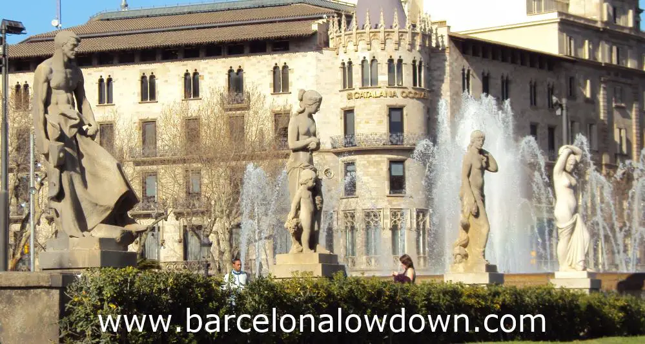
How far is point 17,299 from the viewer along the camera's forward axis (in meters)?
14.5

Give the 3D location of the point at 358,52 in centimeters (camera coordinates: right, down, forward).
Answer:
(198, -653, 7625)

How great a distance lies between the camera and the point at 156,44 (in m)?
79.9

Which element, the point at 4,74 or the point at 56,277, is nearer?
the point at 56,277

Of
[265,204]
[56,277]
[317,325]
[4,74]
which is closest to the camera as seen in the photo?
[56,277]

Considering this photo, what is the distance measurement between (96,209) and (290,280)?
3.10 meters

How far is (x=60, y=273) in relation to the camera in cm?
1495

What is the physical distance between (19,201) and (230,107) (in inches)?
522

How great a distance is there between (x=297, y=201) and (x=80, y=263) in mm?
7026

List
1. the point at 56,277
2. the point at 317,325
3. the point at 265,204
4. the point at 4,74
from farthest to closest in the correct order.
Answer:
1. the point at 265,204
2. the point at 4,74
3. the point at 317,325
4. the point at 56,277

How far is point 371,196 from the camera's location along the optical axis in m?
75.1

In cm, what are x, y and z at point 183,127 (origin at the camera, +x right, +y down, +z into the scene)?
(-772, -249, 7731)

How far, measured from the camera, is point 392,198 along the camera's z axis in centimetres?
7525

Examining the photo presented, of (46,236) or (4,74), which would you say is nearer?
(4,74)

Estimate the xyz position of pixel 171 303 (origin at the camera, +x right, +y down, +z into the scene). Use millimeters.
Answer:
(-1698, 1476, 15625)

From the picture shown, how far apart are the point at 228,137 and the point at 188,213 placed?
5.70m

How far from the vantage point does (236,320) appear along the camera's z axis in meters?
16.7

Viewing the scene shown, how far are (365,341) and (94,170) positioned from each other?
4.69 metres

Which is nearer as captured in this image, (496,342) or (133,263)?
(133,263)

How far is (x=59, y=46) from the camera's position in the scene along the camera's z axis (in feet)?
55.6

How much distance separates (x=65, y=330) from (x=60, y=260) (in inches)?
62.1

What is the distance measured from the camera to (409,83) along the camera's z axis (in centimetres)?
7612

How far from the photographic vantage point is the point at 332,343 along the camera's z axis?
18484mm
